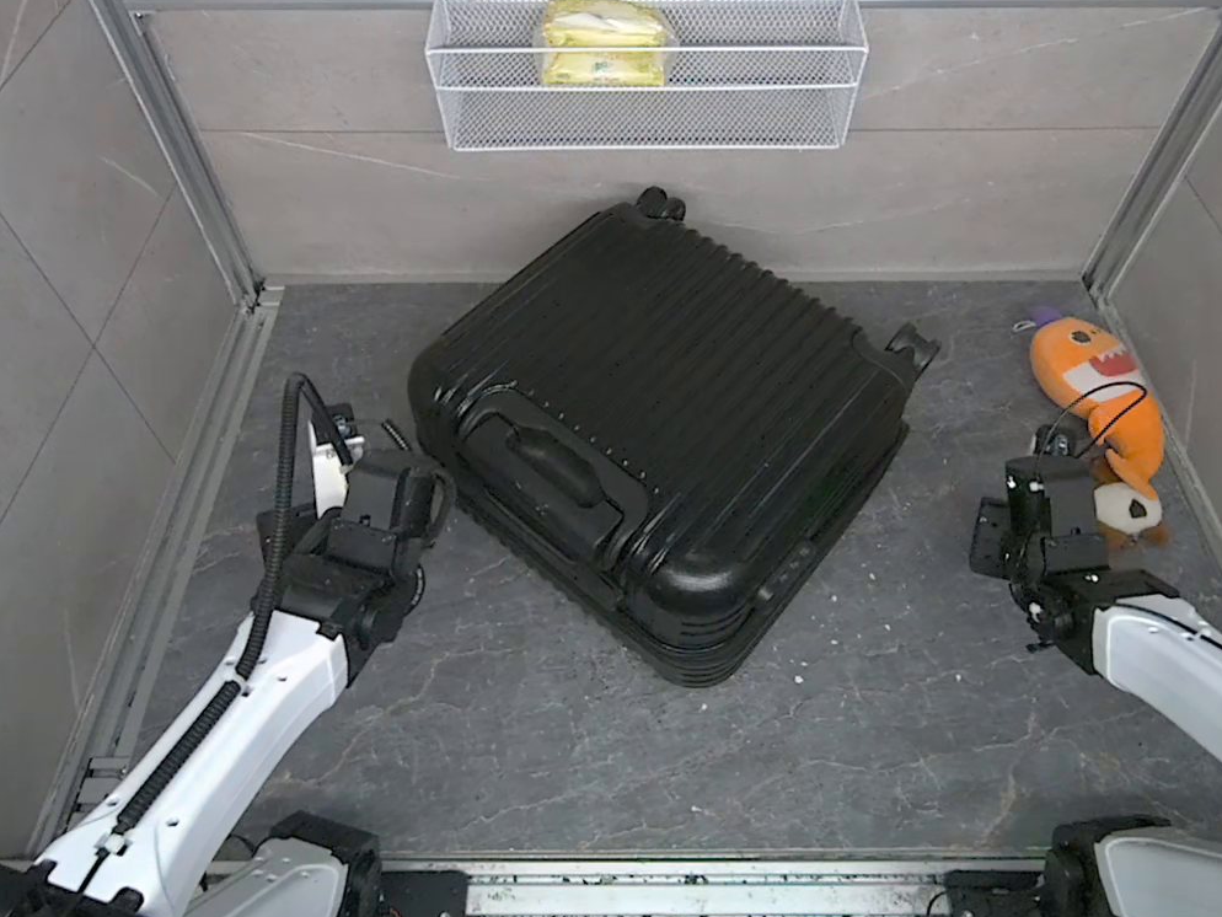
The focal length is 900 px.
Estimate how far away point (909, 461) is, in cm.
104.7
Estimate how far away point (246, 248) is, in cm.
122.3
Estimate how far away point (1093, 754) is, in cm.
84.5
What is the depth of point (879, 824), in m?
0.81
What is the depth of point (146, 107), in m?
1.02
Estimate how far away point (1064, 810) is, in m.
0.81
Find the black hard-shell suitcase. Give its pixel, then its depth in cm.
(650, 421), 80.8 cm
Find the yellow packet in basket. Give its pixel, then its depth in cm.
(588, 39), 89.5 cm
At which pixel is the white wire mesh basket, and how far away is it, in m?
(563, 68), 0.881 m
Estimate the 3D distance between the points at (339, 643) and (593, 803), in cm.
37.9
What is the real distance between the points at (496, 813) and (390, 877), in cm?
10.0
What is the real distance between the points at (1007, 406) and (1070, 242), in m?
0.29
